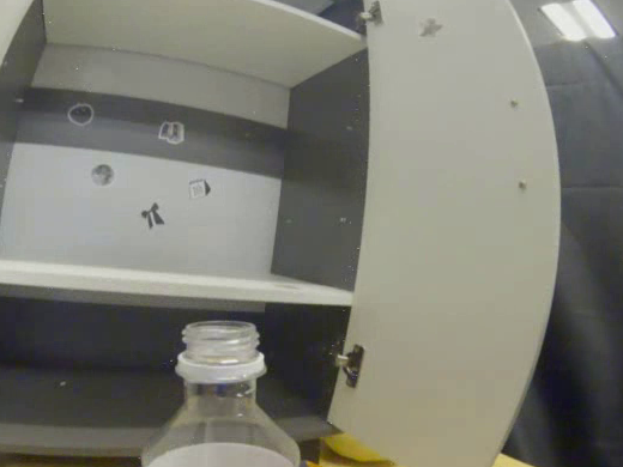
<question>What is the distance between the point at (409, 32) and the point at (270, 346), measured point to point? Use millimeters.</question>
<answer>The distance is about 634 mm.</answer>
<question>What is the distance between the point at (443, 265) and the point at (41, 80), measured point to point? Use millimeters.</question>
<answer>The distance is about 701 mm.</answer>
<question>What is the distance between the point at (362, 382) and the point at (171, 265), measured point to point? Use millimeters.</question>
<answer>The distance is about 409 mm.</answer>
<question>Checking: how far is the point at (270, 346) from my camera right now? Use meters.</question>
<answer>The depth is 0.658 m.</answer>
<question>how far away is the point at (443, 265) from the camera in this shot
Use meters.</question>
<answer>It's roughly 0.403 m from the lens.</answer>
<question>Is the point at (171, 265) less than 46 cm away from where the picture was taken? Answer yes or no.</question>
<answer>No</answer>
